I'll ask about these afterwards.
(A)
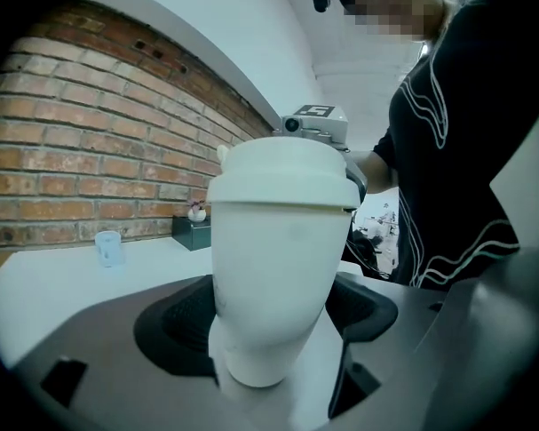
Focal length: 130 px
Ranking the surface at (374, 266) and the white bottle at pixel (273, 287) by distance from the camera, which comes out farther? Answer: I'd go with the surface at (374, 266).
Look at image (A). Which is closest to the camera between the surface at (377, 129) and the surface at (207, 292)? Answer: The surface at (207, 292) sits closer.
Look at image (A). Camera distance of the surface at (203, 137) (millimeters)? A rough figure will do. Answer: It's about 450 mm away.
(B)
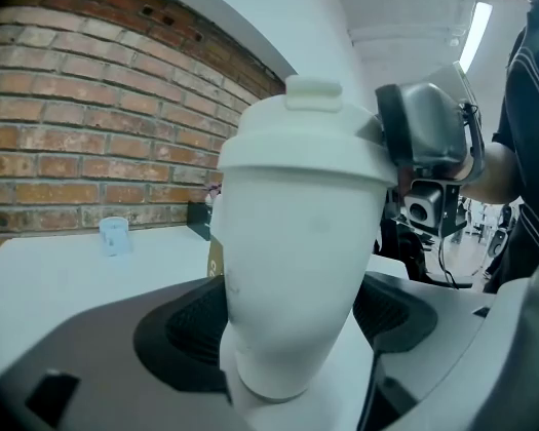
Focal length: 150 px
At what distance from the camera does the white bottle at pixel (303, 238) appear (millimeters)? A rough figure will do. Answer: Looks like 47 mm.
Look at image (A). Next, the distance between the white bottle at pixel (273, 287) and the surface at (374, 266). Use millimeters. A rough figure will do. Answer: Approximately 1005 mm.
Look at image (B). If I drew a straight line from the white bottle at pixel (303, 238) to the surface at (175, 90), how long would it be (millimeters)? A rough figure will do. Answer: About 537 mm apart.
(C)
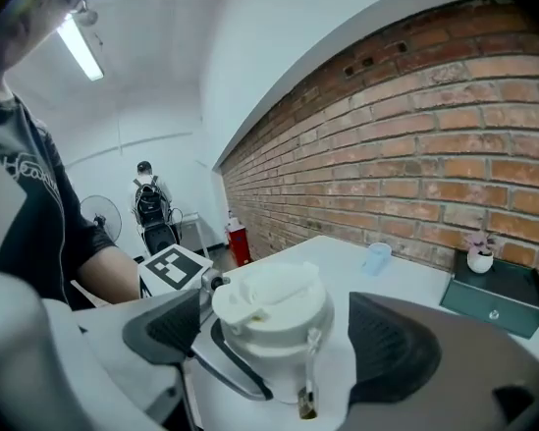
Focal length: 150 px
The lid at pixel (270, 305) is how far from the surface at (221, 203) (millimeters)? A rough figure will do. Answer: About 2494 mm, straight-line.
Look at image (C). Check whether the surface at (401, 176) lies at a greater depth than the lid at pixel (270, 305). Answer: yes
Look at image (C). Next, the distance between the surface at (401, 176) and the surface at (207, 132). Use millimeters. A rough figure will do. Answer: Best guess: 2297 mm.
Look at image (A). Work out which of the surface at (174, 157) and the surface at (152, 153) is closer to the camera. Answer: The surface at (152, 153) is nearer.
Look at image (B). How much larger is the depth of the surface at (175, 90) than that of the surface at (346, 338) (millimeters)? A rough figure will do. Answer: Roughly 189 mm.
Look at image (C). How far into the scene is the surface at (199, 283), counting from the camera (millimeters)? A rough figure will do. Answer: 145 mm from the camera.
